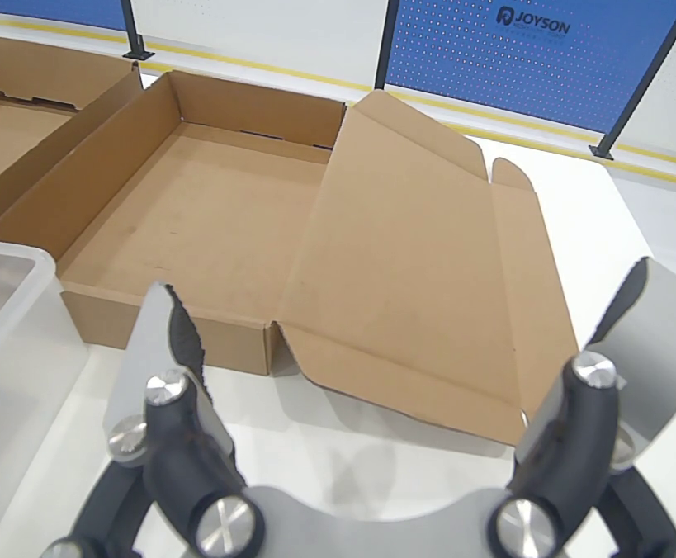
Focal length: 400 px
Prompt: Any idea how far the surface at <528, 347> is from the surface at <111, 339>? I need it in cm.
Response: around 33.4 cm

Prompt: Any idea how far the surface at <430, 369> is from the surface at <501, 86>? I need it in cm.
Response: around 237.4 cm

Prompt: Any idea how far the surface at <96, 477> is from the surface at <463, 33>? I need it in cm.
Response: around 240.1 cm

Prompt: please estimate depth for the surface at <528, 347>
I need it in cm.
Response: around 33.6 cm

